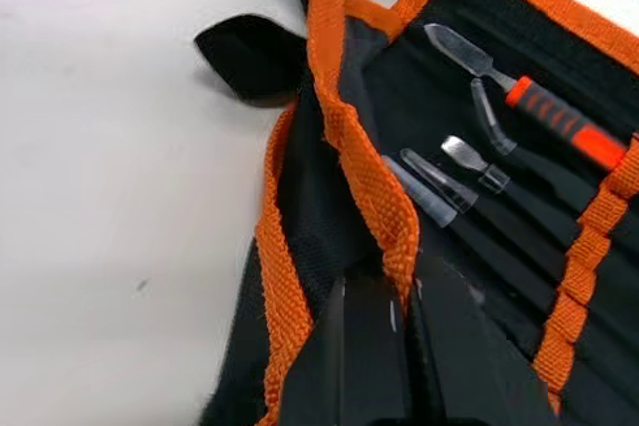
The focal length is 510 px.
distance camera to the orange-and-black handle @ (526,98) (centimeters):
16
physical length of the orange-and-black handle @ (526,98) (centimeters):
4
